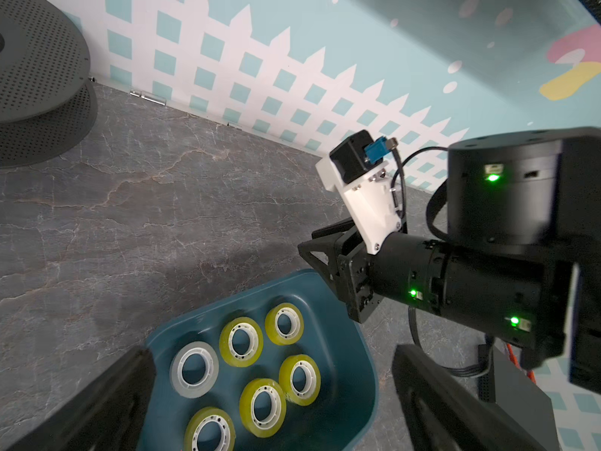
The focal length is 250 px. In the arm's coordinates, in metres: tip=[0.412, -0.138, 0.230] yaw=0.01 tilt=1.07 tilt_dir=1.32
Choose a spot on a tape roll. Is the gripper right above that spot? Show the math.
Tape roll: at (265, 426)
Spot straight below the gripper: (183, 374)
Error right in the image ≈ 0.090 m
Error up in the image ≈ -0.043 m
Image right, in the arm's axes = (cos(yaw), sin(yaw)) = (cos(0.01), sin(0.01)) = (1.000, 0.010)
Image up, in the arm's axes = (-sin(yaw), cos(yaw)) = (-0.010, 1.000)
Move = error right × image right + error up × image up = 0.090 × (1.000, 0.010) + (-0.043) × (-0.010, 1.000) = (0.090, -0.042) m
Target = tip + move = (0.412, -0.138) + (0.090, -0.042) = (0.502, -0.180) m
Distance to move = √(0.090² + (-0.042)²) = 0.099 m
Lined up (within 0.02 m)? 0.099 ≥ 0.02, so no
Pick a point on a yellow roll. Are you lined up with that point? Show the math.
Yellow roll: at (245, 324)
Spot straight below the gripper: (183, 374)
Error right in the image ≈ 0.061 m
Error up in the image ≈ 0.048 m
Image right, in the arm's axes = (cos(yaw), sin(yaw)) = (cos(0.01), sin(0.01)) = (1.000, 0.010)
Image up, in the arm's axes = (-sin(yaw), cos(yaw)) = (-0.010, 1.000)
Move = error right × image right + error up × image up = 0.061 × (1.000, 0.010) + 0.048 × (-0.010, 1.000) = (0.061, 0.049) m
Target = tip + move = (0.412, -0.138) + (0.061, 0.049) = (0.473, -0.089) m
Distance to move = √(0.061² + 0.049²) = 0.078 m
Lined up (within 0.02 m)? 0.078 ≥ 0.02, so no
